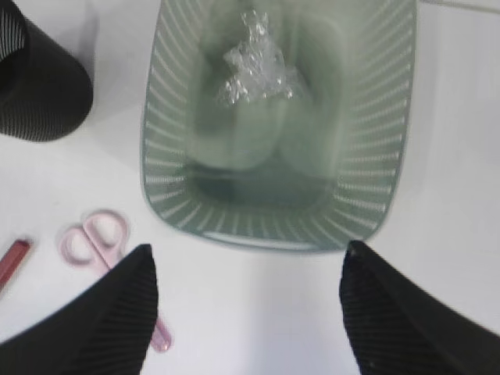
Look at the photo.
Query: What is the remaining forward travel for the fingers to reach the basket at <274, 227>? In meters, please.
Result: 0.123
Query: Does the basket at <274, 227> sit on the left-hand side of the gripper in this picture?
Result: no
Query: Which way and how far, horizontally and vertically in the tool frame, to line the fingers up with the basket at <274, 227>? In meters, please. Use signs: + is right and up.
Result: [0.020, -0.069]
